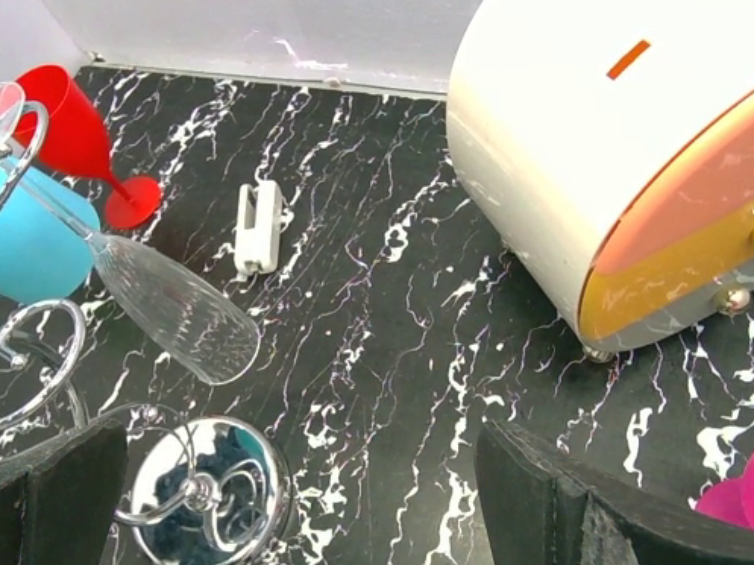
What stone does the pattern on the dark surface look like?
Marble
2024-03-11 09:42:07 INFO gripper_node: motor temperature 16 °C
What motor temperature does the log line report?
The log line reports a motor temperature of 16 °C.
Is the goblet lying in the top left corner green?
No, the goblet in the top left corner is red.
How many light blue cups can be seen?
Just one
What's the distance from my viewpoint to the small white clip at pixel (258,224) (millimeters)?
596 mm
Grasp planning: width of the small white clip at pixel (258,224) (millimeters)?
46 mm
